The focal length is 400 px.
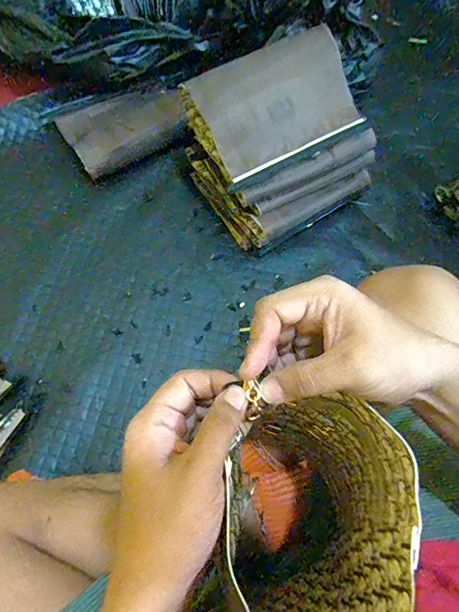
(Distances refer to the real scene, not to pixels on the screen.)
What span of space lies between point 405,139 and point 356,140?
0.22 meters

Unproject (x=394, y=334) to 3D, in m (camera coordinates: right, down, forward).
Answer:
(0.100, 0.017, 0.243)

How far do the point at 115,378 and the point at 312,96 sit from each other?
51.8 centimetres

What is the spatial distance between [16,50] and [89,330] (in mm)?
580

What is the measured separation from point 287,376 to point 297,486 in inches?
10.97

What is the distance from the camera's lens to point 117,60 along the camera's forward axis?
29.84 inches

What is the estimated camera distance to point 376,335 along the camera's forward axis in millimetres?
238

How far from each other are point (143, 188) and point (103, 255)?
14.9cm

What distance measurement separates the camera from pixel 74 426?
565 millimetres

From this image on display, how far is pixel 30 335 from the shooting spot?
627 millimetres

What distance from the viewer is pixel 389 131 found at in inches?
33.19

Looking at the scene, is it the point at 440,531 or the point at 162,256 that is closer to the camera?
the point at 440,531

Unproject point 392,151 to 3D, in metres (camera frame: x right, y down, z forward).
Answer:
(0.344, -0.325, 0.846)

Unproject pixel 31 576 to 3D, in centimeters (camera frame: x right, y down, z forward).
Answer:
(-16.1, 22.0, 32.6)

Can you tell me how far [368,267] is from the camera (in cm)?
71.5

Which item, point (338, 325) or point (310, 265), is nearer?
point (338, 325)

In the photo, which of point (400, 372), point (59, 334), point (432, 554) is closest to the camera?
point (400, 372)

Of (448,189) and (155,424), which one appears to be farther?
(448,189)

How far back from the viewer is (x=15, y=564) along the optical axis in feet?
1.07

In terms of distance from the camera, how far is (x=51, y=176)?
761 mm

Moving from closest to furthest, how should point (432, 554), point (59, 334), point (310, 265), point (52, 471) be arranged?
point (432, 554), point (52, 471), point (59, 334), point (310, 265)

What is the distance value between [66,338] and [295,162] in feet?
1.49

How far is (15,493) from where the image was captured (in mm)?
361
